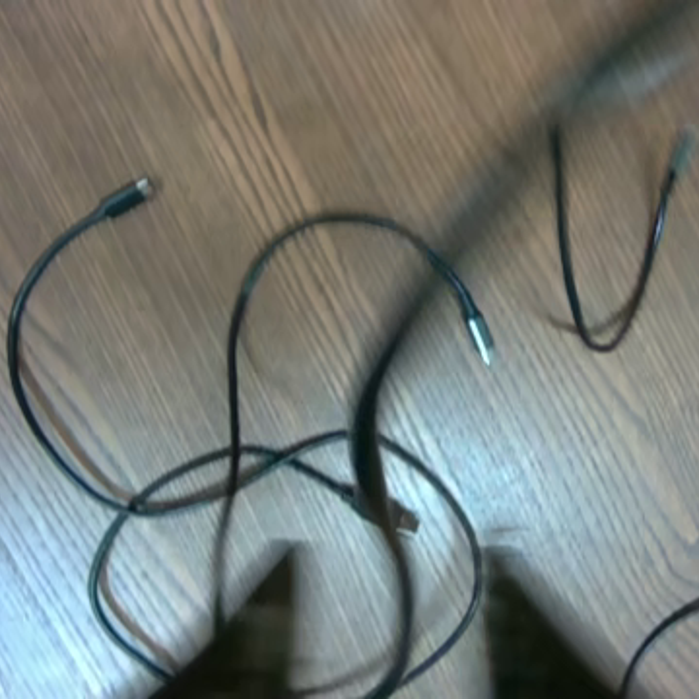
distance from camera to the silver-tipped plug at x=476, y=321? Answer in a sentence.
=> The picture puts the silver-tipped plug at x=476, y=321 at a depth of 37.7 cm.
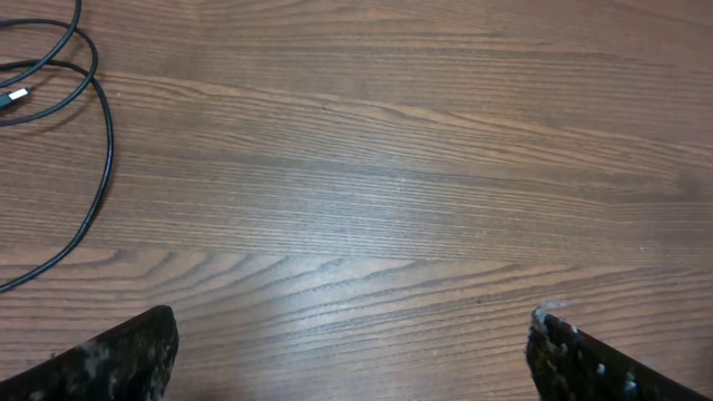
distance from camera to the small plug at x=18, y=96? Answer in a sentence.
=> The picture puts the small plug at x=18, y=96 at a depth of 29.1 cm.
